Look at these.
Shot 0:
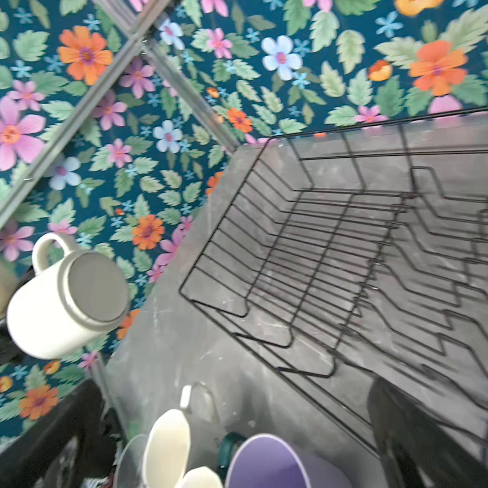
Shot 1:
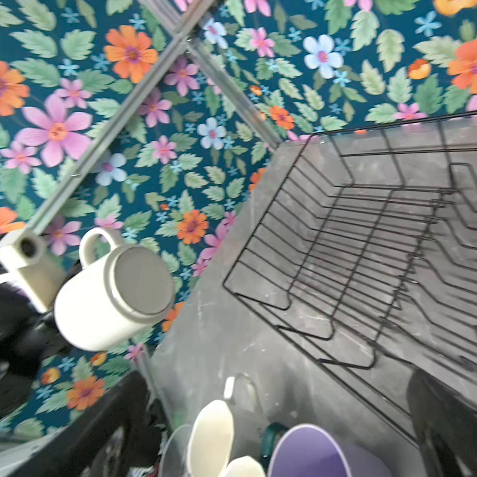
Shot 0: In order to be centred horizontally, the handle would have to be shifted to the right.
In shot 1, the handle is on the left.
